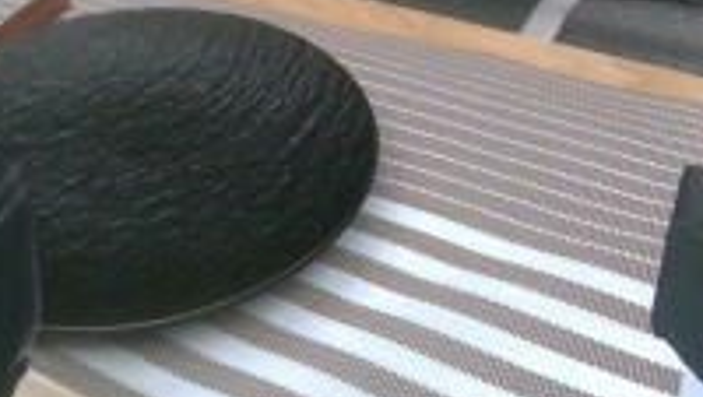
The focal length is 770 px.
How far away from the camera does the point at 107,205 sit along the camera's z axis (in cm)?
30.1

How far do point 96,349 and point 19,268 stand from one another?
194mm

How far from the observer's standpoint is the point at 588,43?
1.633 m

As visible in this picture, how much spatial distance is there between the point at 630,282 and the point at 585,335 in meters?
0.034

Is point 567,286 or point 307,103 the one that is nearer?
point 567,286

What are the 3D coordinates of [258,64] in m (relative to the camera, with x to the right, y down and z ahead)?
(-0.046, -0.065, 0.368)

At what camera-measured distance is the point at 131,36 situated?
1.239 ft

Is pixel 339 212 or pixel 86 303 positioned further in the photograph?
pixel 339 212

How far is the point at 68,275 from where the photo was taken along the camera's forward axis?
0.881ft

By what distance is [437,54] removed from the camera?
1.406 ft

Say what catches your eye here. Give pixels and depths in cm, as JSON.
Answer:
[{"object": "knife", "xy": [22, 22], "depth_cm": 40.4}, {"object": "striped mat", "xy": [507, 272], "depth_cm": 30.0}, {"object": "black plate", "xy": [142, 149], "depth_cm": 32.8}]

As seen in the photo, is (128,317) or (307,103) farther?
(307,103)

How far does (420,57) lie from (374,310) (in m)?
0.182

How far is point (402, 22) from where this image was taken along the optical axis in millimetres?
475

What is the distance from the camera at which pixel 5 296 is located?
3.03 inches

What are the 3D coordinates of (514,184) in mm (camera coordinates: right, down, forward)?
(69, -6, 339)

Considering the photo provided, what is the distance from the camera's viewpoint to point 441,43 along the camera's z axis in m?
0.458

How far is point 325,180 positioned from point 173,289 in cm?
7.7
